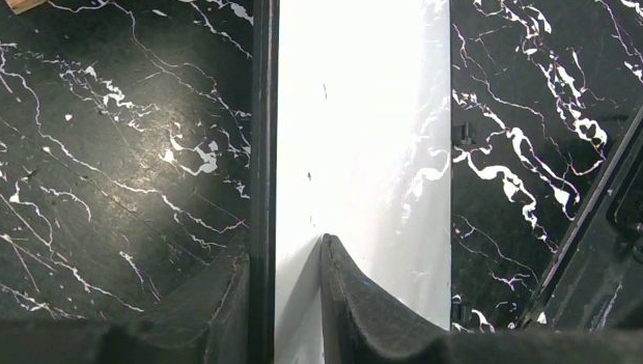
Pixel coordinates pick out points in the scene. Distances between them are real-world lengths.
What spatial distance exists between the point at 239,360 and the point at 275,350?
17mm

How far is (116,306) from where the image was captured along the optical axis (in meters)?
0.309

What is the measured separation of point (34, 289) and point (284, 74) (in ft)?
0.895

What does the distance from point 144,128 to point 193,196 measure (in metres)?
0.061

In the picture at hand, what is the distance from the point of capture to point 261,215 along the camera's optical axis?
0.114 metres

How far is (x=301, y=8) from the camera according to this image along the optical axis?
130mm

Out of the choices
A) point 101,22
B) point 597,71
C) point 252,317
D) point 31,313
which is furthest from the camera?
point 597,71

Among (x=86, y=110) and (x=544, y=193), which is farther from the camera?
(x=544, y=193)

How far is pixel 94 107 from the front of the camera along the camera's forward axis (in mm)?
311

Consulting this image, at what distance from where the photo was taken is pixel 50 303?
295 millimetres

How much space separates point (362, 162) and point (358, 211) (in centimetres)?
2.0

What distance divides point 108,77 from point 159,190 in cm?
8.9

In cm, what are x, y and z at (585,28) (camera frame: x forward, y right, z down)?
(47.0, 26.7, -15.5)

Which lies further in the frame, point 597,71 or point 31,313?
point 597,71

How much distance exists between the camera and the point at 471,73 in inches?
16.56

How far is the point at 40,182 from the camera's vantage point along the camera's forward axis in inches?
11.68

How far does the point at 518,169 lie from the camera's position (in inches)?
17.05

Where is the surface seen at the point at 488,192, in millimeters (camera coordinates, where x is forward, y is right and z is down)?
(421, 153, 10)

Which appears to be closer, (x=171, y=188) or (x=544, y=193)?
(x=171, y=188)

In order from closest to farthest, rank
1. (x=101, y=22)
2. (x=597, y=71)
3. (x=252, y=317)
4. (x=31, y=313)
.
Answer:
(x=252, y=317), (x=31, y=313), (x=101, y=22), (x=597, y=71)

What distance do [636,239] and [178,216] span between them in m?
0.452

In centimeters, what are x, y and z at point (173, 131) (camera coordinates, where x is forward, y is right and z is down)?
(32.8, -11.0, -3.8)

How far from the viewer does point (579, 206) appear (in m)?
0.456
